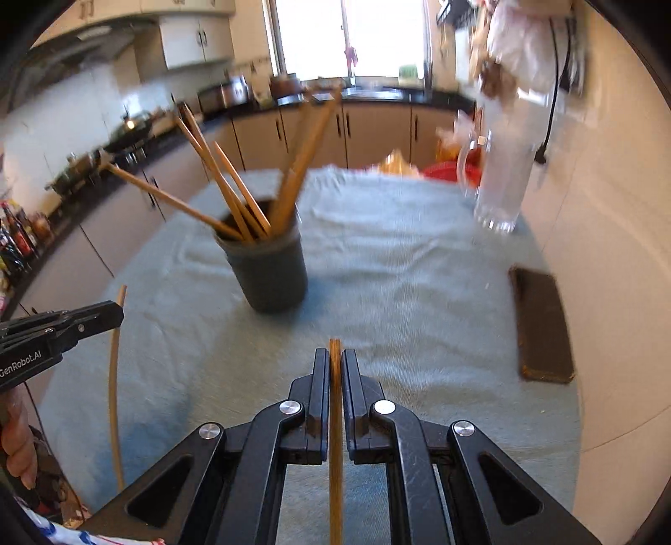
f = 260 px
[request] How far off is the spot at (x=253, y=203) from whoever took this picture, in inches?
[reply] Roughly 9.4 inches from the viewpoint.
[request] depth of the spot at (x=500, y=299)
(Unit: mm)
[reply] Looks like 262 millimetres.
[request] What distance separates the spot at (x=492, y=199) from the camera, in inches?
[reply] It's 13.1 inches away.
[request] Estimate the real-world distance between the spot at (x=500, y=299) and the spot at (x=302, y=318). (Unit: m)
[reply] It's about 0.235 metres.
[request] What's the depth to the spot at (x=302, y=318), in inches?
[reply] Close to 10.7 inches.
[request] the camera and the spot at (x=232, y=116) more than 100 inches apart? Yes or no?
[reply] No.
